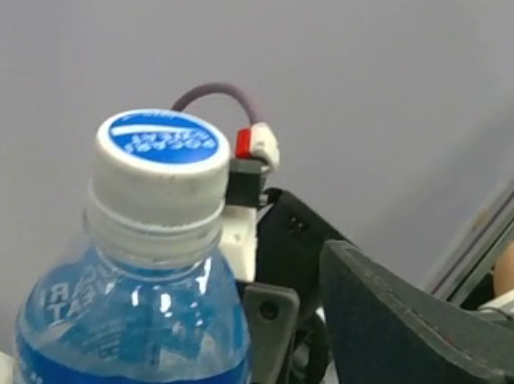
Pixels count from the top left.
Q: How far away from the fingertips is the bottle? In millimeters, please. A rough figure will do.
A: 29 mm
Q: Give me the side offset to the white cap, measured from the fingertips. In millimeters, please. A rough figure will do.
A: right: 3 mm
